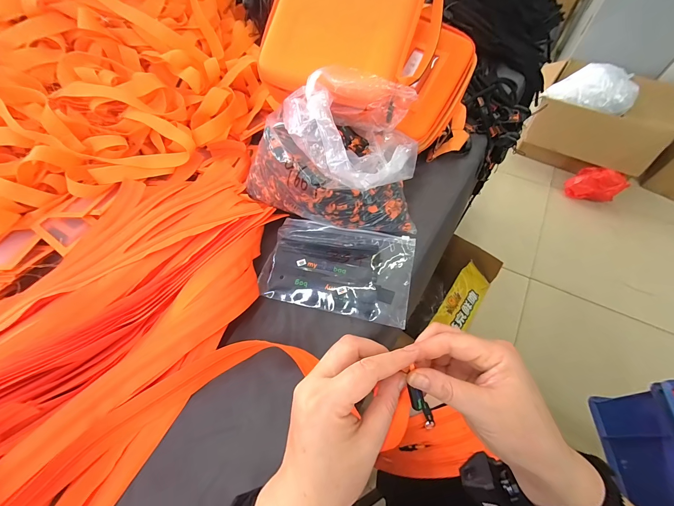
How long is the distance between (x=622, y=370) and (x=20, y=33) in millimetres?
1820

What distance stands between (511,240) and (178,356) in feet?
5.610

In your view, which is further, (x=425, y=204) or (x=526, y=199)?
(x=526, y=199)

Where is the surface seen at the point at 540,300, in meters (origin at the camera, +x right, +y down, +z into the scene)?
(0.864, 0.202, 1.220)

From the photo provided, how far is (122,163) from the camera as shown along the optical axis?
455mm

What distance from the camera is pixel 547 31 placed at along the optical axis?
77.1 centimetres

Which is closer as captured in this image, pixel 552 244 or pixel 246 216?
pixel 246 216

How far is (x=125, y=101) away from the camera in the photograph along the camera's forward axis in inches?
18.39

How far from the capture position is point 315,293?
1.192ft

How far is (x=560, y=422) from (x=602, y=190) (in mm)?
1091

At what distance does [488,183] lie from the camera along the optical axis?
66.73 inches

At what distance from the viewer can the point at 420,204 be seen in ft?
1.493

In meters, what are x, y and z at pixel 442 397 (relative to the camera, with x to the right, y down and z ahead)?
(0.073, 0.101, 0.201)

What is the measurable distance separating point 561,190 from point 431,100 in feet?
5.089

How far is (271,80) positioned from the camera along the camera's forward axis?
382 millimetres

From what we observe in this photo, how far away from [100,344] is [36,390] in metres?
0.060

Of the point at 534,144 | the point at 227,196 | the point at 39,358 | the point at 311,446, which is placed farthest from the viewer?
the point at 534,144

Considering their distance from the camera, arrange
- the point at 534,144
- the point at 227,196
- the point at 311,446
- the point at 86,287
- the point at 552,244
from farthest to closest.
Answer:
the point at 534,144 > the point at 552,244 > the point at 227,196 > the point at 86,287 > the point at 311,446

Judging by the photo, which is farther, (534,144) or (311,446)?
(534,144)

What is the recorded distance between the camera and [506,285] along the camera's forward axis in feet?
4.406

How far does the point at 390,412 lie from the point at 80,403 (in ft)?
1.012

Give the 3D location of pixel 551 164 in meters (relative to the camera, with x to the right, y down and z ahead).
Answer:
(1.178, -0.484, 1.579)

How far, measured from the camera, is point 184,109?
0.511m
